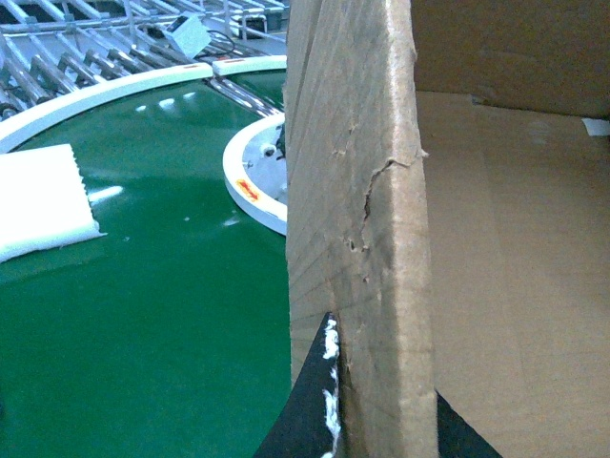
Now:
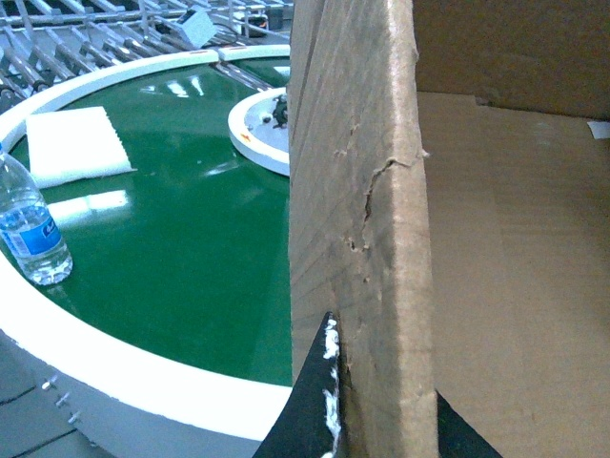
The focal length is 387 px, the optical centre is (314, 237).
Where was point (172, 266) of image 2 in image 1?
[143, 397]
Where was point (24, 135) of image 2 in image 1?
out of view
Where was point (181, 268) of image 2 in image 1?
[156, 399]
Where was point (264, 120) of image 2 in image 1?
[266, 153]
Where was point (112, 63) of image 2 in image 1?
[94, 80]
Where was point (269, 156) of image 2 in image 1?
[271, 212]
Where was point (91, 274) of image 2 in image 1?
[26, 418]
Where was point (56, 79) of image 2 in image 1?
[27, 100]
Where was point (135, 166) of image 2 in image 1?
[105, 229]
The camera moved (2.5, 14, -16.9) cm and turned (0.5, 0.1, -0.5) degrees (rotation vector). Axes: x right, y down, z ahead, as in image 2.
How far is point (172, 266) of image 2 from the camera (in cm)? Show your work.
In image 1: (143, 397)
Lens distortion: small
With the camera's turn undone = (143, 397) rotated by (-0.5, -0.1, 0.5) degrees = (140, 400)
Disparity in y = 400 − 266 = 134 px
Pixels from centre = 400 − 237 = 163 px
Depth = (focal length × move down − pixels from centre × move ahead) / disparity = (387 × 14 − 163 × (-16.9)) / 134 = (5418 − (-2754.7)) / 134 = 8172.7 / 134 = 61.0 cm
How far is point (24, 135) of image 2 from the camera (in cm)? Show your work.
In image 1: out of view, so can't triangulate
Depth by eye ≈ 87.5 cm
